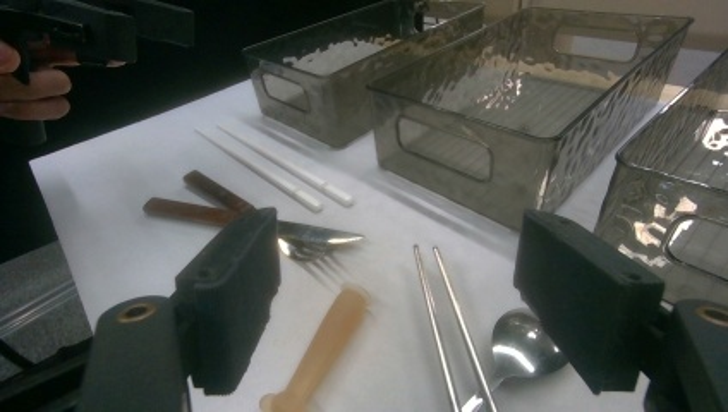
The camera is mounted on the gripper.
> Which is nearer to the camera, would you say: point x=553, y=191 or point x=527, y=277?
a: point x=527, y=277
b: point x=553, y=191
a: point x=527, y=277
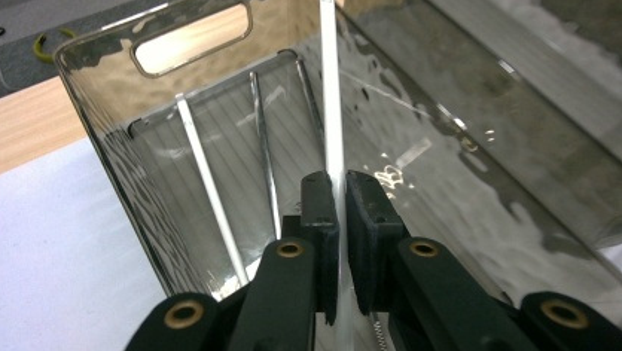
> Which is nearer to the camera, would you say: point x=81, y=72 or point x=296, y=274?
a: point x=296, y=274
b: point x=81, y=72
a: point x=296, y=274
